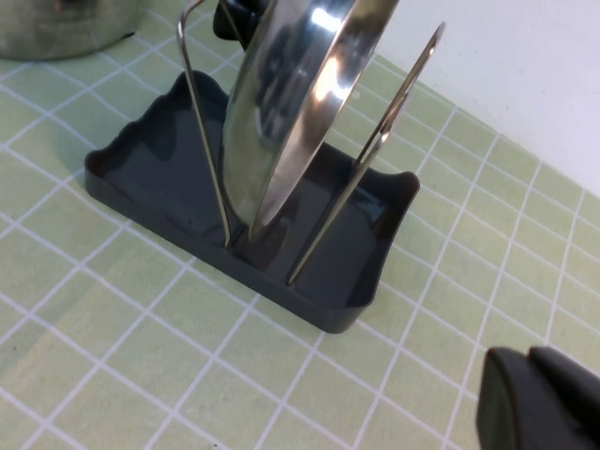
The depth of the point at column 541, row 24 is 47.6 cm.
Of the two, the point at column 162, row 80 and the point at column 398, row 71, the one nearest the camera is the point at column 162, row 80.
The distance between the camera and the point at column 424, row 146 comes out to 50.5 cm.
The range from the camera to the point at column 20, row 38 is 39.4 cm.
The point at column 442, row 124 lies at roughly 53.1 cm from the camera.
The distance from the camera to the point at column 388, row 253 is 42.3 cm.
